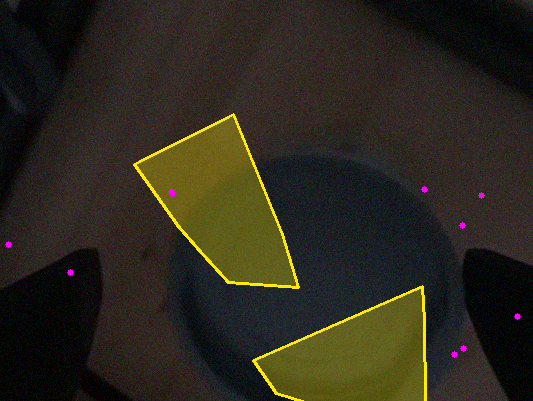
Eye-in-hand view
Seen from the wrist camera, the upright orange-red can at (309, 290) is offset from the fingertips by 5 millimetres right.
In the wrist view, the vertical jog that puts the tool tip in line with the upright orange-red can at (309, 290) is 12 millimetres down.
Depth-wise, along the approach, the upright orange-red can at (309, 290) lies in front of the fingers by 11 millimetres.
